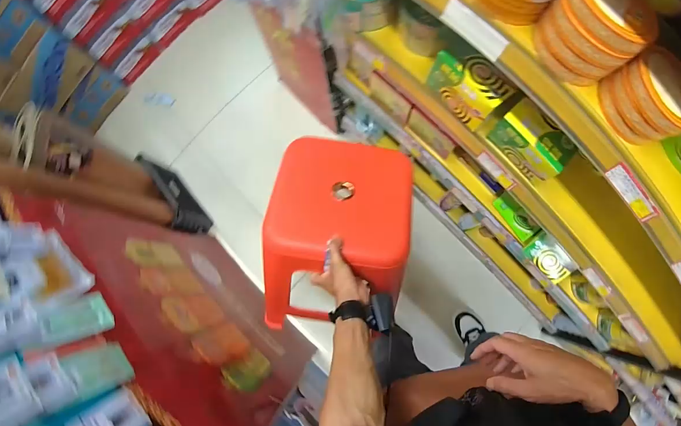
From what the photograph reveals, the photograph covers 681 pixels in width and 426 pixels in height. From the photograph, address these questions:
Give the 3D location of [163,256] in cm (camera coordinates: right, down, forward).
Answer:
(-47.7, 10.7, 86.2)

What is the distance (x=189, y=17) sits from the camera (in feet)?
4.631

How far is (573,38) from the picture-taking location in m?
0.278

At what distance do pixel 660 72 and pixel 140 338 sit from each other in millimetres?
877

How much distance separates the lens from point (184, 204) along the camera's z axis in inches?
47.60

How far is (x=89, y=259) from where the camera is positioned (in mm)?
609

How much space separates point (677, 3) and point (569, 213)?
453 mm

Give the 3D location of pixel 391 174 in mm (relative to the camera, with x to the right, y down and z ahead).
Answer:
(105, -79, 724)

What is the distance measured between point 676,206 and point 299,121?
1317 millimetres

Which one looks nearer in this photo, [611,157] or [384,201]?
[611,157]

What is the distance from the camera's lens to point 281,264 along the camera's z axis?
2.282 ft

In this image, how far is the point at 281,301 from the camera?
0.823 metres

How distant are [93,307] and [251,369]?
453 millimetres

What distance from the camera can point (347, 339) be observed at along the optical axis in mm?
494

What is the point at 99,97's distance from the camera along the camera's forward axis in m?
1.245

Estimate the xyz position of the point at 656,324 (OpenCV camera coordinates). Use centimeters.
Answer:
(67.4, 24.0, 51.1)

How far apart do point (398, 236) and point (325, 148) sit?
246 mm

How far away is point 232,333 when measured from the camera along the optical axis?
2.811ft

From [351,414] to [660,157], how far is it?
0.520m
